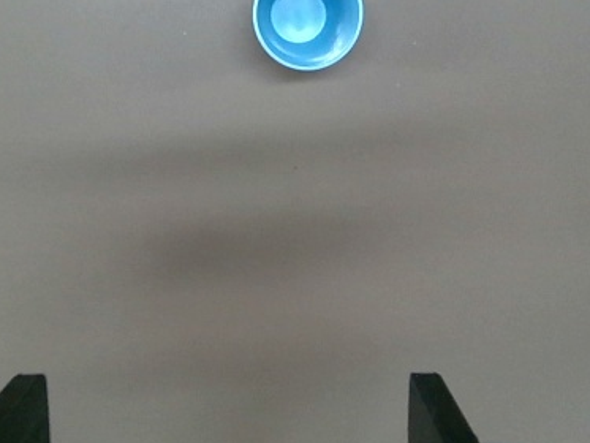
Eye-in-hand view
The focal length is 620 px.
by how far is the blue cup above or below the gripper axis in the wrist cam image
Up: 15.9 centimetres.
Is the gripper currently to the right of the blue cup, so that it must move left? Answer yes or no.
No.
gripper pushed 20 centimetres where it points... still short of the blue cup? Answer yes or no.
Yes.
